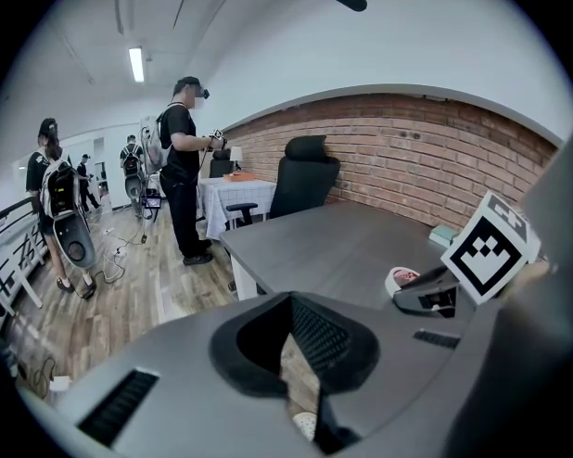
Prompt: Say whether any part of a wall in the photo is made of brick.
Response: Yes, part of a wall is brick.

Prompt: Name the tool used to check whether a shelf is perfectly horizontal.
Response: a spirit level

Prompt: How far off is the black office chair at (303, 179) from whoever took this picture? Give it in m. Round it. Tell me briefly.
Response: It's roughly 0.88 m from the lens.

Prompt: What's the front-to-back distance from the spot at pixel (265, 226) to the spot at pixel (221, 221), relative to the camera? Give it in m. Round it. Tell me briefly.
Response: 0.55 m farther.

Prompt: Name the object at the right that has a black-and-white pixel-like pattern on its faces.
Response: a cube with printed markers

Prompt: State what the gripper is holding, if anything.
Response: nothing

